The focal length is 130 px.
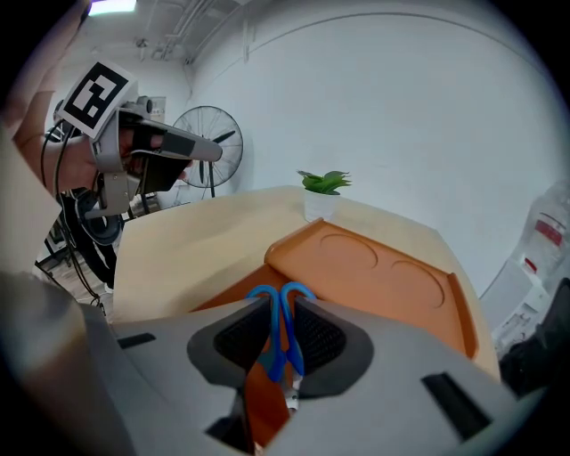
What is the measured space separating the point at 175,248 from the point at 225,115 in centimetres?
118.4

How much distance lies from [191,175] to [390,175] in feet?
5.061

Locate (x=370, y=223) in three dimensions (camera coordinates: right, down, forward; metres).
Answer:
(0.323, -0.027, 0.456)

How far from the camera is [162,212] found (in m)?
0.405

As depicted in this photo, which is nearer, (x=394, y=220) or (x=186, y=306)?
(x=186, y=306)

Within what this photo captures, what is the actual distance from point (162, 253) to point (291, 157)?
0.937 metres

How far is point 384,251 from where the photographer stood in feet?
0.588

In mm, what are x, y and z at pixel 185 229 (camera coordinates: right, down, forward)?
(-271, -3, 322)

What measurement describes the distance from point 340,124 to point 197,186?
1294mm

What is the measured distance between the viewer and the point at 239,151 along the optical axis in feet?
3.413

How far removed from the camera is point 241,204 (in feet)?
1.680

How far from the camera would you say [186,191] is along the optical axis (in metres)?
2.227

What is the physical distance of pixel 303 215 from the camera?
45.6 cm

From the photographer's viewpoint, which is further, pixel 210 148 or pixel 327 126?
pixel 327 126

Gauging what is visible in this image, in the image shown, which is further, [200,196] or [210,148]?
[200,196]

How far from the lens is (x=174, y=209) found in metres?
0.431

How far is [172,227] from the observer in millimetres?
323
